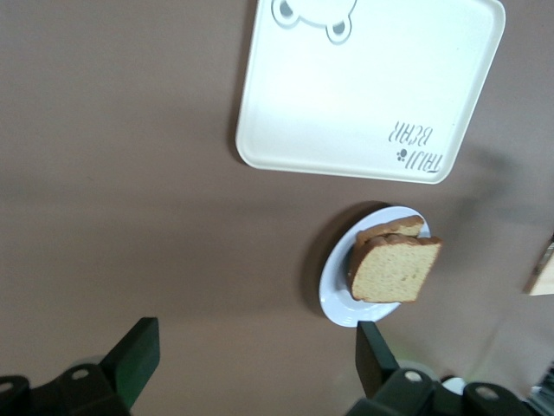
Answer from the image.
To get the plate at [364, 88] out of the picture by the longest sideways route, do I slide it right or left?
left
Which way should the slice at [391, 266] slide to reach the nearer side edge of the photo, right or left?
right
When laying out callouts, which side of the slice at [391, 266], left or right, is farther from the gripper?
right
